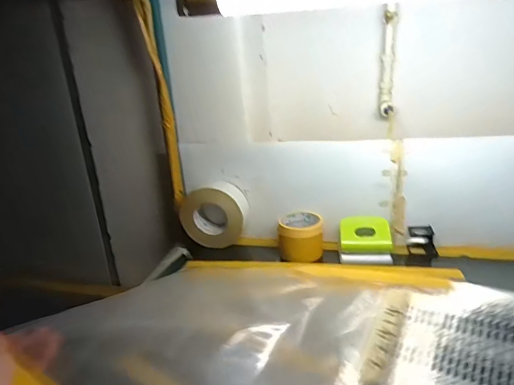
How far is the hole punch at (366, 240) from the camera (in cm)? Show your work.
Edges: (339, 240), (392, 240)
Physical size ~ 10.6 cm
Size in pixels = 392 - 339 = 53 px
Focal length ~ 380 px
Distance = focal length * physical size / size in pixels = 380 * 10.6 / 53 = 76.0 cm
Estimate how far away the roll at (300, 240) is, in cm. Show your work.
Edges: (301, 211), (300, 262)
Physical size ~ 10.7 cm
Size in pixels = sqrt((301 - 300)**2 + (262 - 211)**2) = 51 px
Distance = focal length * physical size / size in pixels = 380 * 10.7 / 51 = 79.7 cm
